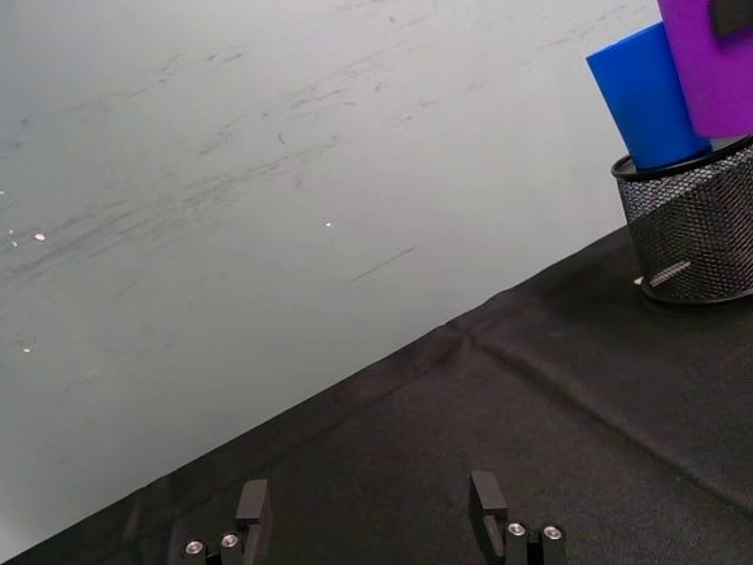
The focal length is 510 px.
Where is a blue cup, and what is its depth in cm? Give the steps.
Pixel: (648, 95)
Edge pixels: (623, 38), (673, 164)
Apparent size = sqrt((673 - 623)^2 + (164 - 38)^2) = 136 px
Real size ≈ 8.2 cm
Distance from the camera = focal length * real size / apparent size = 510 * 8.2 / 136 = 30.8 cm
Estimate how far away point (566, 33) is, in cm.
73.2
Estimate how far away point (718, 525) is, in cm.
22.1
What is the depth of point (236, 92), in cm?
60.6
